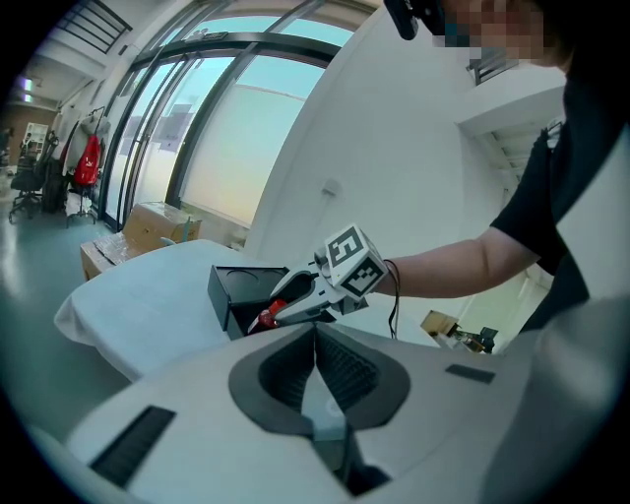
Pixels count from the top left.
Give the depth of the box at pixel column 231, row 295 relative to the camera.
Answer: 10.9 inches
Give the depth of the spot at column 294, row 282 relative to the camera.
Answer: 10.9 inches
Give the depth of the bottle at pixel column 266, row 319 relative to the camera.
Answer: 9.2 inches
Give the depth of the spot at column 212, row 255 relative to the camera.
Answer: 21.0 inches
